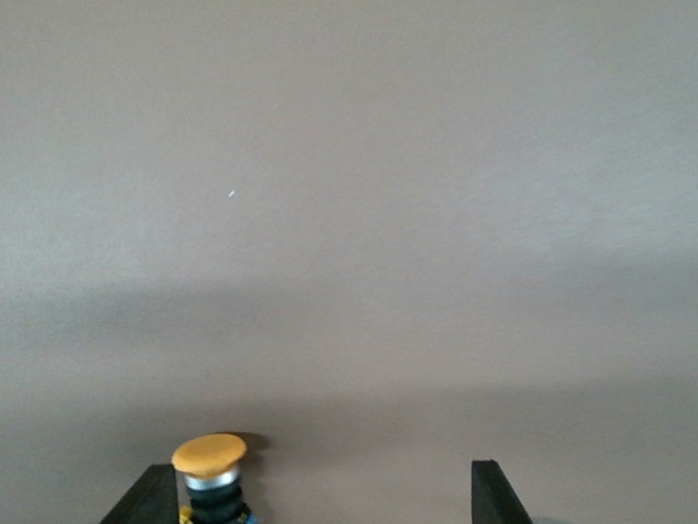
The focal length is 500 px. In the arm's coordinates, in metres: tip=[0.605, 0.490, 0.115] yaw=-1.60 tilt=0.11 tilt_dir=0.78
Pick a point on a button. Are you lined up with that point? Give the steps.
Button: at (214, 510)
Spot straight below the gripper: (353, 385)
Offset right in the image ≈ -0.072 m
Offset up in the image ≈ -0.062 m
Image right, in the arm's axes = (cos(yaw), sin(yaw)) = (cos(-1.60), sin(-1.60)) = (-0.029, -1.000)
Image up, in the arm's axes = (-sin(yaw), cos(yaw)) = (1.000, -0.029)
Move = offset right × image right + offset up × image up = -0.072 × (-0.029, -1.000) + (-0.062) × (1.000, -0.029) = (-0.060, 0.074) m
Target = tip + move = (0.605, 0.490) + (-0.060, 0.074) = (0.545, 0.564) m
Length of the move = √((-0.060)² + 0.074²) = 0.095 m
Lined up (within 0.02 m)? 0.095 ≥ 0.02, so no
